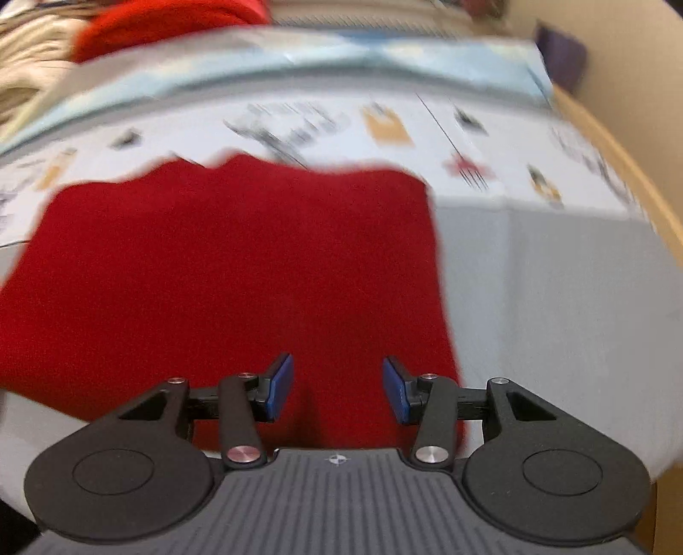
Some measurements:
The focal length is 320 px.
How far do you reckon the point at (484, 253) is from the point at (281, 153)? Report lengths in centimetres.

27.1

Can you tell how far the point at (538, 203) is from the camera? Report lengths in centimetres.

35.7

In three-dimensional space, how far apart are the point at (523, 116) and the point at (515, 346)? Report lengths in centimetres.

56.7

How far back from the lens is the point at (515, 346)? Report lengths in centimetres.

24.1

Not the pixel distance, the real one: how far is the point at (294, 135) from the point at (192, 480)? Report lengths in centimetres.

43.7

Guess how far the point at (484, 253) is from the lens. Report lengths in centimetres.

29.8

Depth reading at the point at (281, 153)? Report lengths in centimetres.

37.9

